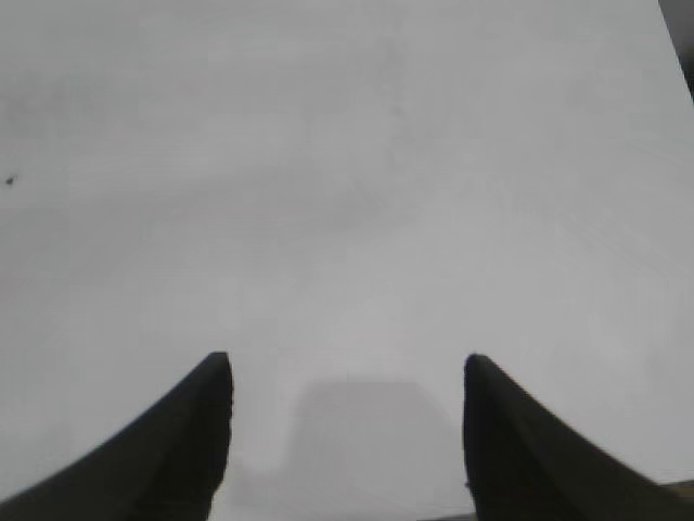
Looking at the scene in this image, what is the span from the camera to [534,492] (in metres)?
0.083

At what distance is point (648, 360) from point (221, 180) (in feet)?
0.927

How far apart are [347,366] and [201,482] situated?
233 millimetres

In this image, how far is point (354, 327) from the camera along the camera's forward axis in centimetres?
33.7

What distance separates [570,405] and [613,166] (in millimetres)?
159

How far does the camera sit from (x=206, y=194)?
1.196 feet

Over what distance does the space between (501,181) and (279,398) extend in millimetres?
197

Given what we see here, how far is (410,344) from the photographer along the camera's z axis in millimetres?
332

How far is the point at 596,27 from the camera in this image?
0.402 meters

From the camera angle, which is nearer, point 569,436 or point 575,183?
point 569,436

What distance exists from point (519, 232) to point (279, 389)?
0.585 ft

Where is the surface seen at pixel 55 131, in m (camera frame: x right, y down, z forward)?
(-0.198, -0.078, 0.378)

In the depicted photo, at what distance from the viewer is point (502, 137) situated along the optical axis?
0.376 meters

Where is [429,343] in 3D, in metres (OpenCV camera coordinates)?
(0.047, 0.057, 0.332)

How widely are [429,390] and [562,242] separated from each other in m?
0.127

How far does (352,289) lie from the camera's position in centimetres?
34.4

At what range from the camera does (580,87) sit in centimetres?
38.6

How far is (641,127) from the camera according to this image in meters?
0.376

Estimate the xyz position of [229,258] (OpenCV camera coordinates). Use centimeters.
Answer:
(-7.7, 0.7, 35.1)

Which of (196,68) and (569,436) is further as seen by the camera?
(196,68)
